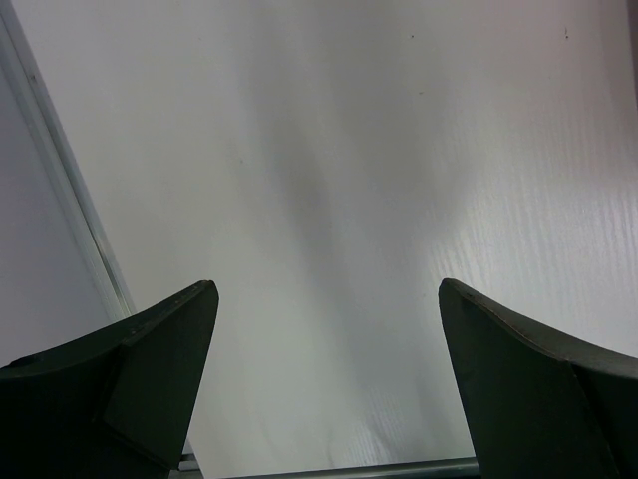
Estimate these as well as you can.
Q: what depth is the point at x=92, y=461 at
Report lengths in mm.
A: 75 mm
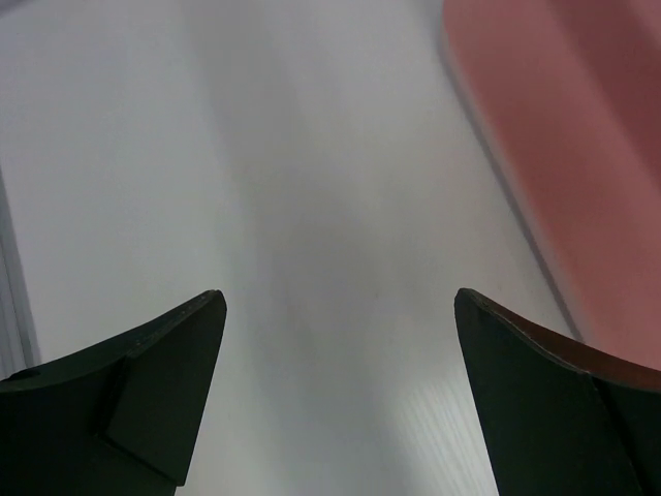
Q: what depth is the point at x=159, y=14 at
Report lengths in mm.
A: 378 mm
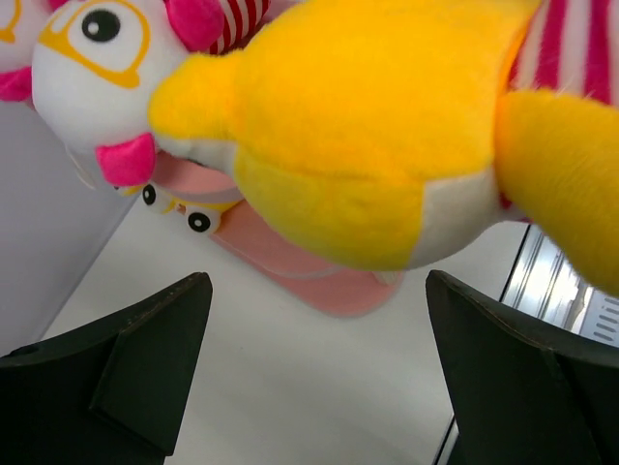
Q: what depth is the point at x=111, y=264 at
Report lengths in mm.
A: 741 mm
